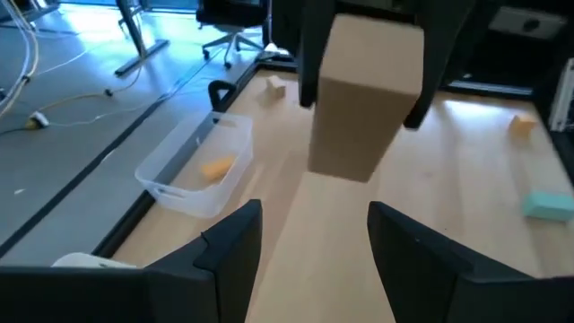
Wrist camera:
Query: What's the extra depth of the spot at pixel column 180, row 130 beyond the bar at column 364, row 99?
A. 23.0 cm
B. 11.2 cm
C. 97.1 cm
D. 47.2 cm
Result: D
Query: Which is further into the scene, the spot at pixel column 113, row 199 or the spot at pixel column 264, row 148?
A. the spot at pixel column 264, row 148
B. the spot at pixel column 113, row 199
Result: B
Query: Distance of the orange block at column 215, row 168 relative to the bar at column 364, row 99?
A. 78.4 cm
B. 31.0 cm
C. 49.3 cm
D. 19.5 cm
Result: C
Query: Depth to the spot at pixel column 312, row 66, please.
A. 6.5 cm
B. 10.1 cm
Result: B
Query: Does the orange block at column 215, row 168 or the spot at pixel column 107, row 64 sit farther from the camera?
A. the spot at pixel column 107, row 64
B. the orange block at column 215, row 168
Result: A
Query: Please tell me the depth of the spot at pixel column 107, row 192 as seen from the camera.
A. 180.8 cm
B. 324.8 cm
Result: A
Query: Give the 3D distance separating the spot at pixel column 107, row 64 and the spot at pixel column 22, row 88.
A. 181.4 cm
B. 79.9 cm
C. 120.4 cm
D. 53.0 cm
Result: B
